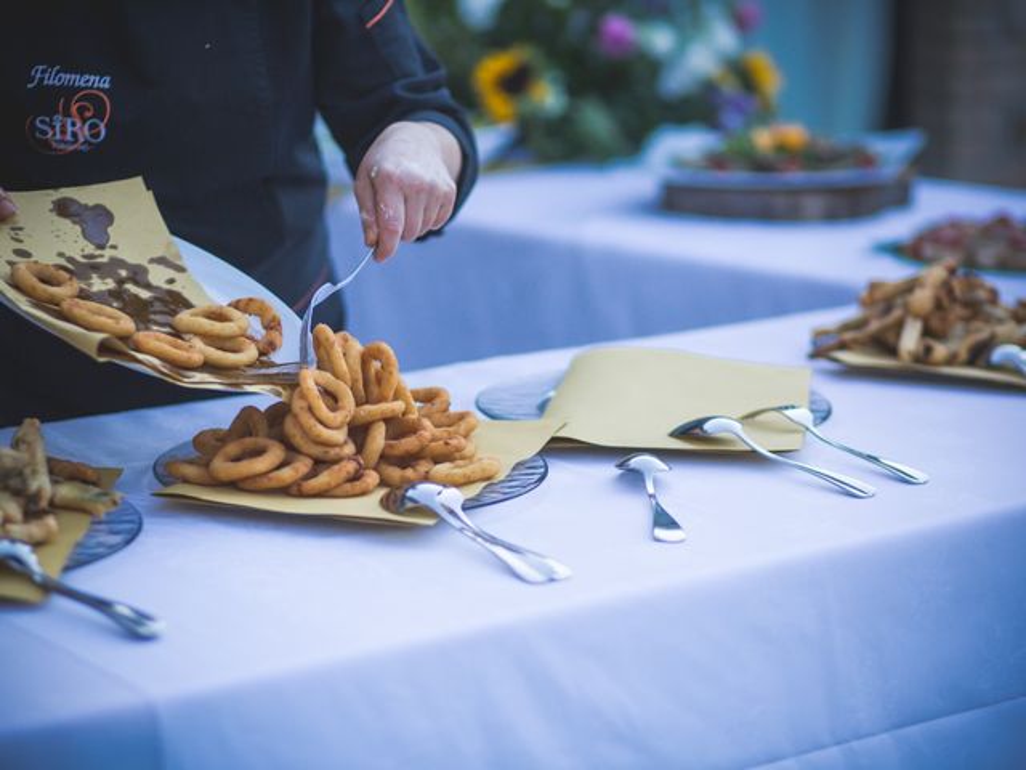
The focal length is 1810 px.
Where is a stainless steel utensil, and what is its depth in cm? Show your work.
Position in the image: (744, 438)
Edge pixels: (688, 421), (876, 493)
Size in pixels = sqrt((876 - 688)^2 + (493 - 421)^2) = 201 px
True size ≈ 17.1 cm
Distance from the camera = focal length * true size / size in pixels = 1810 * 17.1 / 201 = 154.0 cm
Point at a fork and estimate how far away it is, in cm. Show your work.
Position in the image: (318, 300)
Edge pixels: (300, 364), (372, 247)
Size in pixels = sqrt((372 - 300)^2 + (364 - 247)^2) = 137 px
True size ≈ 11.9 cm
Distance from the camera = focal length * true size / size in pixels = 1810 * 11.9 / 137 = 157.2 cm
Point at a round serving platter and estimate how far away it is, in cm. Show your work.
Position in the image: (486, 496)
Edge pixels: (156, 464), (544, 480)
Size in pixels = sqrt((544 - 156)^2 + (480 - 464)^2) = 388 px
True size ≈ 31.3 cm
Distance from the camera = focal length * true size / size in pixels = 1810 * 31.3 / 388 = 146.0 cm
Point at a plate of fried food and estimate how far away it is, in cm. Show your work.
Position in the image: (350, 443)
Edge pixels: (157, 459), (552, 430)
Size in pixels = sqrt((552 - 157)^2 + (459 - 430)^2) = 396 px
True size ≈ 31.7 cm
Distance from the camera = focal length * true size / size in pixels = 1810 * 31.7 / 396 = 144.9 cm
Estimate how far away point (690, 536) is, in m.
1.390
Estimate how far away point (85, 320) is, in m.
1.452
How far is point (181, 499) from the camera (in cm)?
146.2
